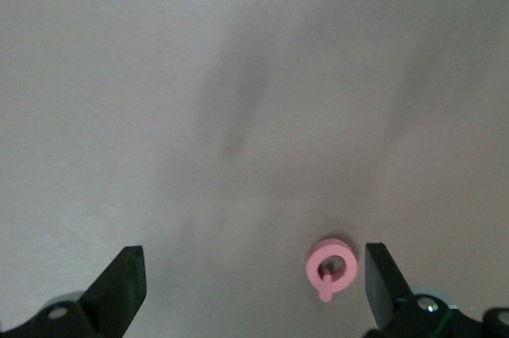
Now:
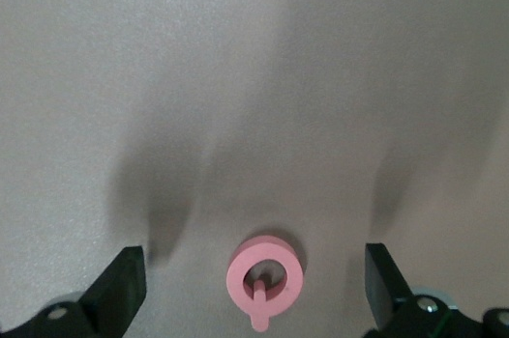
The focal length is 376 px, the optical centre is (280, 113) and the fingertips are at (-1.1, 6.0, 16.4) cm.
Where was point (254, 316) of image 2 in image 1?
[322, 291]
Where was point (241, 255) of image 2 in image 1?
[317, 251]
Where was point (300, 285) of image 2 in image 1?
[355, 273]
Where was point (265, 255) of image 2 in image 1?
[333, 252]
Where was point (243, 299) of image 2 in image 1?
[316, 280]
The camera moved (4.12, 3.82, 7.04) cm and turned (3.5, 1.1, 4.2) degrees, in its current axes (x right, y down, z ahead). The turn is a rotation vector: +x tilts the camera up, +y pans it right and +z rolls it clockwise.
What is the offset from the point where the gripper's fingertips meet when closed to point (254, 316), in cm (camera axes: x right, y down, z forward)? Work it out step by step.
In image 1: (322, 291)
Lens distortion: small
With the camera's turn undone = (322, 291) rotated by (-3.5, -1.1, -4.2) degrees = (330, 316)
Disparity in x = 330 - 254 = 76 px
Pixels from centre = 330 - 280 = 50 px
Depth = (focal length * move right - pixels from centre * move ahead) / disparity = (376 * 4.12 - 50 * 7.04) / 76 = (1549.12 - 352) / 76 = 1197.12 / 76 = 15.8 cm
Right of the camera = (x - centre x) * depth / focal length = (254 - 280) * 15.8 / 376 = -1.1 cm
Down from the camera = (y - centre y) * depth / focal length = (316 - 113) * 15.8 / 376 = 8.5 cm
Offset = (right, down, depth) - fingertips = (-1.1, 8.5, 15.8) - (-1.1, 6.0, 16.4) = (0.0, 2.5, -0.6) cm
Between the fingers? no
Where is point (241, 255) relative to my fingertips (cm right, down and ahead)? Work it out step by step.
In image 1: (317, 251)
Lens distortion: small
With the camera's turn undone = (317, 251) rotated by (-3.5, -1.1, -4.2) degrees = (322, 274)
Disparity in x = 322 - 241 = 81 px
Pixels from centre = 322 - 280 = 42 px
Depth = (focal length * move right - pixels from centre * move ahead) / disparity = (376 * 4.12 - 42 * 7.04) / 81 = (1549.12 - 295.68) / 81 = 1253.44 / 81 = 15.5 cm
Right of the camera = (x - centre x) * depth / focal length = (241 - 280) * 15.5 / 376 = -1.6 cm
Down from the camera = (y - centre y) * depth / focal length = (255 - 113) * 15.5 / 376 = 5.9 cm
Offset = (right, down, depth) - fingertips = (-1.6, 5.9, 15.5) - (-1.1, 6.0, 16.4) = (-0.5, -0.1, -0.9) cm
Between the fingers? yes
